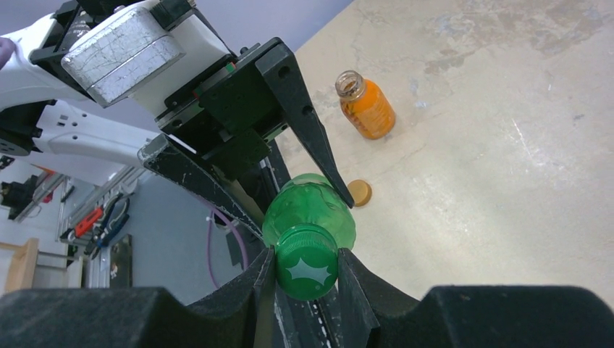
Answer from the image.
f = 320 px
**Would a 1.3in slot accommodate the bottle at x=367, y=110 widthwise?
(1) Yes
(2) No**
2

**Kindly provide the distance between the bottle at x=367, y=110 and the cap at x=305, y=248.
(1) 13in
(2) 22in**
1

